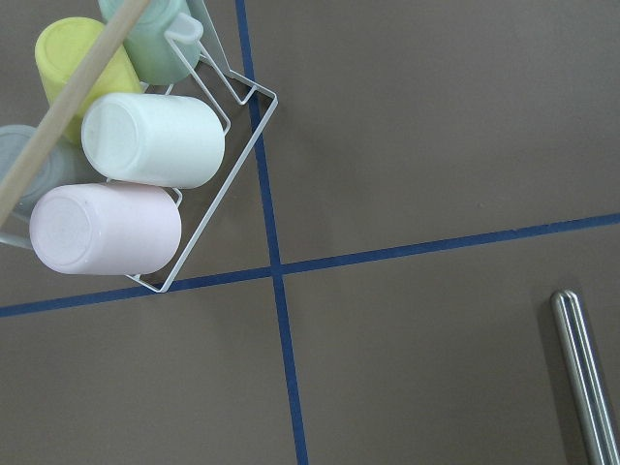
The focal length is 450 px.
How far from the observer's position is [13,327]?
0.435m

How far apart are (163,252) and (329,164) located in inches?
7.50

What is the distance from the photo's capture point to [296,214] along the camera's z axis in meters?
0.444

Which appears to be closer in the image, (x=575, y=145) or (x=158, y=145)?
(x=158, y=145)

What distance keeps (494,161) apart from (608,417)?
24.9 cm

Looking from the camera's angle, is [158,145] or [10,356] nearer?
[158,145]

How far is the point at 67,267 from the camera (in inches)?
11.32

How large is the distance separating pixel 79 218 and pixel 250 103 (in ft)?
0.765

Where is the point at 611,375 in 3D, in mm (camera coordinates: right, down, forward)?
(277, 129, 412)

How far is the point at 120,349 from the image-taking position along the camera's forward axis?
42.9 cm

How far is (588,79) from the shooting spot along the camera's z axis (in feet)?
1.495

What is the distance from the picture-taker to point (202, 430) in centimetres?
41.5

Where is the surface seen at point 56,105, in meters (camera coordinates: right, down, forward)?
(-0.162, -0.083, 0.287)

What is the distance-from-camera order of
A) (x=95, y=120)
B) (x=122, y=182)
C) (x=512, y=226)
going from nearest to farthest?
1. (x=95, y=120)
2. (x=122, y=182)
3. (x=512, y=226)

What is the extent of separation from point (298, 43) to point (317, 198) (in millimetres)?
167

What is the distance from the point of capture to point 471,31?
1.534ft

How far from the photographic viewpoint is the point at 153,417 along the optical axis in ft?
1.372

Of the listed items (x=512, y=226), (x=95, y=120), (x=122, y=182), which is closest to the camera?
(x=95, y=120)

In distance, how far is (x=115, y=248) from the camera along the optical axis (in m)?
0.297

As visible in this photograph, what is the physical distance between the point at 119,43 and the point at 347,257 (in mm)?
260

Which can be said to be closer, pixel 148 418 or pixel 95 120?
pixel 95 120

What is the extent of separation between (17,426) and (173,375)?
154 mm

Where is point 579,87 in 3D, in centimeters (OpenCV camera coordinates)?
(27.3, -15.0, 45.5)
